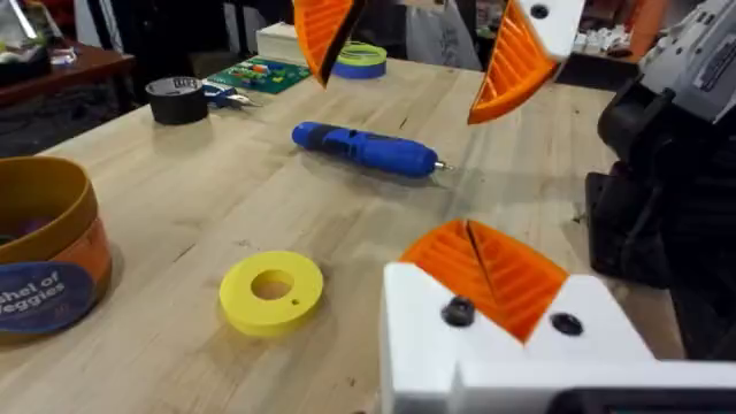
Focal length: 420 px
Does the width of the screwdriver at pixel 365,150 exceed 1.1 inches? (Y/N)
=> Y
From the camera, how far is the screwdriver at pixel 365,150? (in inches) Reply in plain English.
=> From where the picture was taken, the screwdriver at pixel 365,150 is about 21 inches away.
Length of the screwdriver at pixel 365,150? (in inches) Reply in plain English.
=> Based on the photo, the length of the screwdriver at pixel 365,150 is estimated at 9 inches.
